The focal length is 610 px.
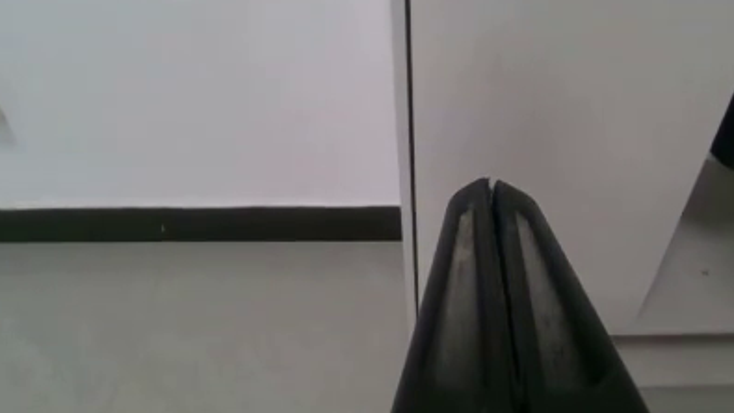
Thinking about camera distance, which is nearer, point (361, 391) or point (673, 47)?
point (673, 47)

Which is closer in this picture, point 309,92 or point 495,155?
point 495,155

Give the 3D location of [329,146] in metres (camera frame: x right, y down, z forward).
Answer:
(-0.053, -0.090, 0.920)

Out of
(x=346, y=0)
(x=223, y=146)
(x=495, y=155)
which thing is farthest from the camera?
(x=223, y=146)

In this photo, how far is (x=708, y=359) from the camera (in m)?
0.816

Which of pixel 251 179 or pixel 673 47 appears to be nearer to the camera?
pixel 673 47

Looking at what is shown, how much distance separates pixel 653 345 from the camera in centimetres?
83.3

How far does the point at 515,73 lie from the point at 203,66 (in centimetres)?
51.6

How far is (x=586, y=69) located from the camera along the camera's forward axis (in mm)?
451

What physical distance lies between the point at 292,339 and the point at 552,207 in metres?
0.515

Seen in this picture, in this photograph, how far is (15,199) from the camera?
1052 mm

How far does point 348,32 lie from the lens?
78.6 centimetres

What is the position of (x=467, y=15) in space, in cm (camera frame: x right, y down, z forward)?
(7.1, -13.3, 42.2)

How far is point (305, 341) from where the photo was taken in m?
0.930

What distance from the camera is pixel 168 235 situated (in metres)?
1.071

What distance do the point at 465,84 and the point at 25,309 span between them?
86.9 cm

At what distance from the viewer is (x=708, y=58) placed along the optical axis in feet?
1.449

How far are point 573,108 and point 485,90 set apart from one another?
76mm

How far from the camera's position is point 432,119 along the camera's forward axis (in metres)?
0.487

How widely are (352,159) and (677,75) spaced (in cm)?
54.9

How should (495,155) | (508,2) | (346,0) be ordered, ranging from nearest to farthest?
(508,2) < (495,155) < (346,0)

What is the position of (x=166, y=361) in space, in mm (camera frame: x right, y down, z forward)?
(-294, 230, 930)

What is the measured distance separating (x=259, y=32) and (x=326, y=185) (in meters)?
0.267
